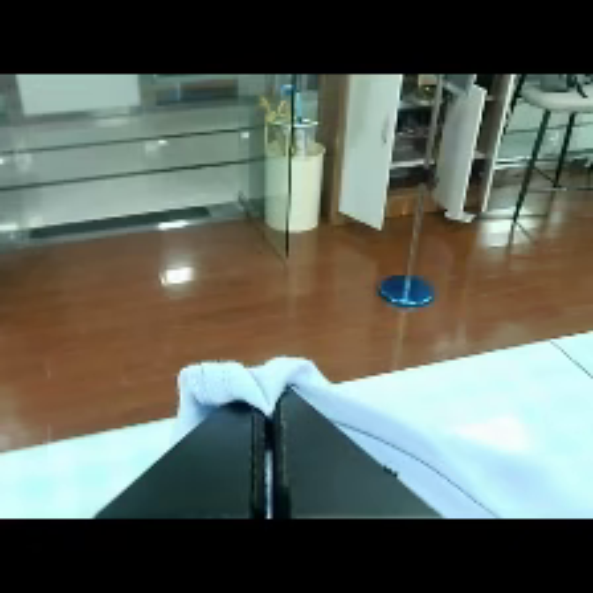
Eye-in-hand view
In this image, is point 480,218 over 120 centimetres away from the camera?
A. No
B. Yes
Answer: B. Yes
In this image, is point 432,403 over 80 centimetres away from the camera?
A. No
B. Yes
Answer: B. Yes
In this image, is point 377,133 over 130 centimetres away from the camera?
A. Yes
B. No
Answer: A. Yes
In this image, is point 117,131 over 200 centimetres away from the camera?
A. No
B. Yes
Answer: B. Yes
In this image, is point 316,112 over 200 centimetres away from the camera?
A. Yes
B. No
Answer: A. Yes
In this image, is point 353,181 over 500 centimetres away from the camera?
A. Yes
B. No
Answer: B. No
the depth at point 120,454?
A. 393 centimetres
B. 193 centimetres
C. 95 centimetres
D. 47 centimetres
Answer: C. 95 centimetres
